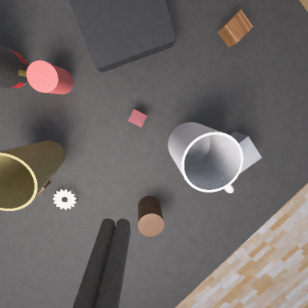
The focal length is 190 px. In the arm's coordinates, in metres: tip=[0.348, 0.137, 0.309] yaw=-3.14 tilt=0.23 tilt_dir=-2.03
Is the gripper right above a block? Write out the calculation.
Block: at (137, 118)
Going straight down, the gripper lands at: (131, 143)
Error right in the image ≈ 0.012 m
Error up in the image ≈ 0.043 m
Image right, in the arm's axes = (cos(yaw), sin(yaw)) = (cos(-3.14), sin(-3.14)) = (-1.000, -0.002)
Image up, in the arm's axes = (-sin(yaw), cos(yaw)) = (0.002, -1.000)
Move = error right * image right + error up * image up = 0.012 * (-1.000, -0.002) + 0.043 * (0.002, -1.000) = (-0.012, -0.043) m
Target = tip + move = (0.348, 0.137) + (-0.012, -0.043) = (0.336, 0.094) m
Distance to move = sqrt((-0.012)^2 + (-0.043)^2) = 0.045 m
Lined up (within 0.02 m)? 0.045 >= 0.02, so no
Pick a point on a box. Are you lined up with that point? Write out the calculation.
Box: at (123, 30)
Going straight down, the gripper lands at: (131, 143)
Error right in the image ≈ -0.003 m
Error up in the image ≈ 0.157 m
Image right, in the arm's axes = (cos(yaw), sin(yaw)) = (cos(-3.14), sin(-3.14)) = (-1.000, -0.002)
Image up, in the arm's axes = (-sin(yaw), cos(yaw)) = (0.002, -1.000)
Move = error right * image right + error up * image up = -0.003 * (-1.000, -0.002) + 0.157 * (0.002, -1.000) = (0.003, -0.157) m
Target = tip + move = (0.348, 0.137) + (0.003, -0.157) = (0.351, -0.020) m
Distance to move = sqrt(0.003^2 + (-0.157)^2) = 0.157 m
Lined up (within 0.02 m)? 0.157 >= 0.02, so no
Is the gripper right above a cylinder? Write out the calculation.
Cylinder: at (150, 217)
Going straight down, the gripper lands at: (131, 143)
Error right in the image ≈ 0.029 m
Error up in the image ≈ -0.107 m
Image right, in the arm's axes = (cos(yaw), sin(yaw)) = (cos(-3.14), sin(-3.14)) = (-1.000, -0.002)
Image up, in the arm's axes = (-sin(yaw), cos(yaw)) = (0.002, -1.000)
Move = error right * image right + error up * image up = 0.029 * (-1.000, -0.002) + (-0.107) * (0.002, -1.000) = (-0.029, 0.107) m
Target = tip + move = (0.348, 0.137) + (-0.029, 0.107) = (0.319, 0.244) m
Distance to move = sqrt((-0.029)^2 + 0.107^2) = 0.111 m
Lined up (within 0.02 m)? 0.111 >= 0.02, so no
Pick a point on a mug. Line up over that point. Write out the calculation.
Mug: at (205, 156)
Going straight down, the gripper lands at: (131, 143)
Error right in the image ≈ 0.130 m
Error up in the image ≈ -0.026 m
Image right, in the arm's axes = (cos(yaw), sin(yaw)) = (cos(-3.14), sin(-3.14)) = (-1.000, -0.002)
Image up, in the arm's axes = (-sin(yaw), cos(yaw)) = (0.002, -1.000)
Move = error right * image right + error up * image up = 0.130 * (-1.000, -0.002) + (-0.026) * (0.002, -1.000) = (-0.130, 0.026) m
Target = tip + move = (0.348, 0.137) + (-0.130, 0.026) = (0.218, 0.163) m
Distance to move = sqrt((-0.130)^2 + 0.026^2) = 0.133 m
Lined up already (within 0.02 m)? 0.133 >= 0.02, so no
